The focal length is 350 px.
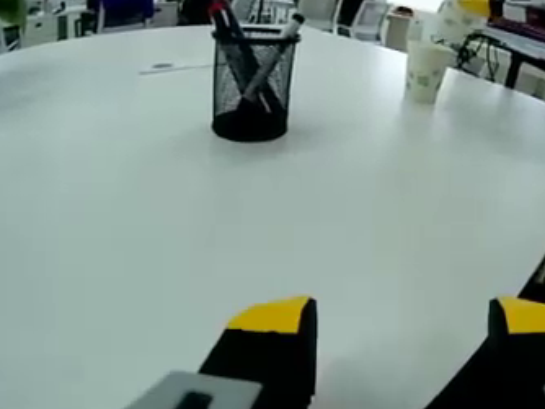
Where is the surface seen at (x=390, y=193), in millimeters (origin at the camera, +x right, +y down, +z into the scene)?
(94, -9, 265)

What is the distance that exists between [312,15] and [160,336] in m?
3.573

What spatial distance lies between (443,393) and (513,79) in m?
1.041

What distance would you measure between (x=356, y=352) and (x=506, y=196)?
0.217 meters

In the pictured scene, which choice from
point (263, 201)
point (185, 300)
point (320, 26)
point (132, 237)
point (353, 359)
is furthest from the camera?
point (320, 26)

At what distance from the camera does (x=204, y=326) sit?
6.48 inches

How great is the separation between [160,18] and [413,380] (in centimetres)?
309.0

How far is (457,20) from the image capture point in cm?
35.9

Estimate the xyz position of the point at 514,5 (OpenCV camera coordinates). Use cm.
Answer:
(27.2, -23.7, 28.3)

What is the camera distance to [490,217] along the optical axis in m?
0.234

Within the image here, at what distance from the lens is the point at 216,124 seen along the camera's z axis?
0.342 meters

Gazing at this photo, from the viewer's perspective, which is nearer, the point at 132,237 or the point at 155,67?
the point at 132,237

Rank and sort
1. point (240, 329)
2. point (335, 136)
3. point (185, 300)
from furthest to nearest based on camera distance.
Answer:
1. point (335, 136)
2. point (185, 300)
3. point (240, 329)

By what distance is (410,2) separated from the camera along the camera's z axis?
4401mm

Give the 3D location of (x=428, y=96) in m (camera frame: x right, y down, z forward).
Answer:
(0.230, -0.162, 0.462)

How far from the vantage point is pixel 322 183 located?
0.275 meters

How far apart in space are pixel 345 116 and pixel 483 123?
8.48 inches

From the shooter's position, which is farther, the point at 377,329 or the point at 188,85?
the point at 188,85

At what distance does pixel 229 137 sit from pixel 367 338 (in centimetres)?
23.5

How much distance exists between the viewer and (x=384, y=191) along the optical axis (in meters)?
0.267

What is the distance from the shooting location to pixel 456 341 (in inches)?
5.83

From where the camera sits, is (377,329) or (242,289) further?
(242,289)

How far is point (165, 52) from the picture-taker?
669 mm
